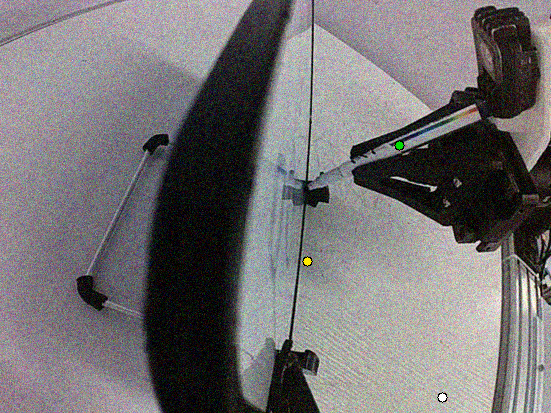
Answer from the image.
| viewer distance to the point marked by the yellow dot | 282mm. |
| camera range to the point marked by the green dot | 193mm. |
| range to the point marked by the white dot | 258mm. |
